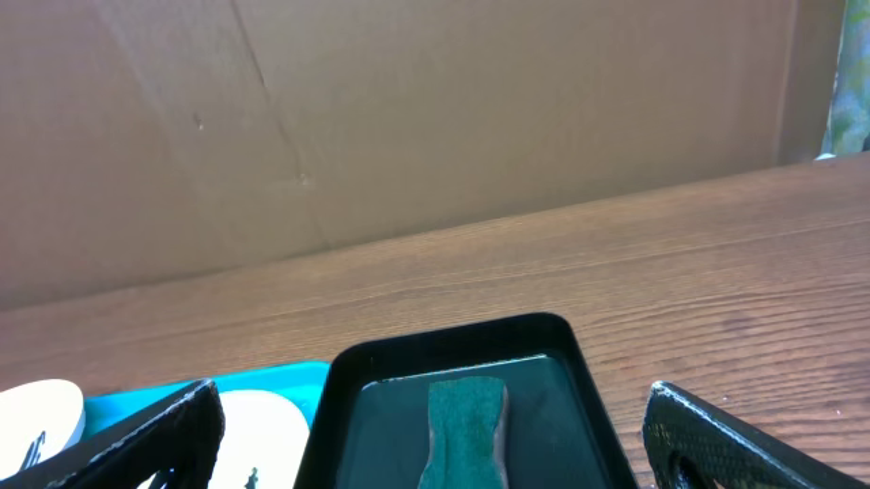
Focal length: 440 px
### How far is the sponge from the end of the gripper fingers? [millimeters] Format: JSON
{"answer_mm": 201}

